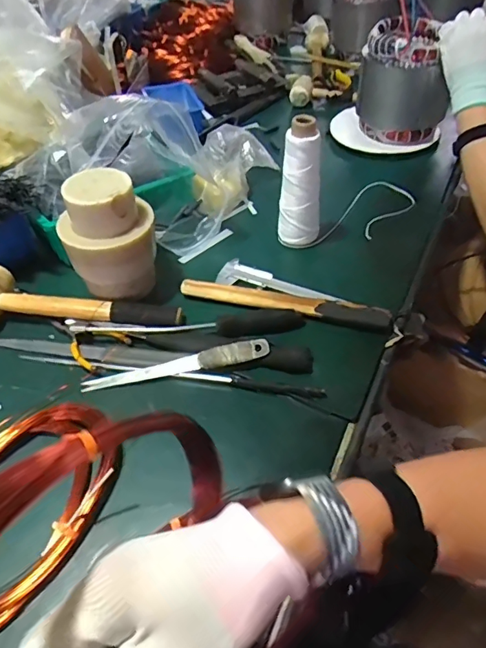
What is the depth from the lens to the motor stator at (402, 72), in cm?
85.7
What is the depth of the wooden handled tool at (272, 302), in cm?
59.7
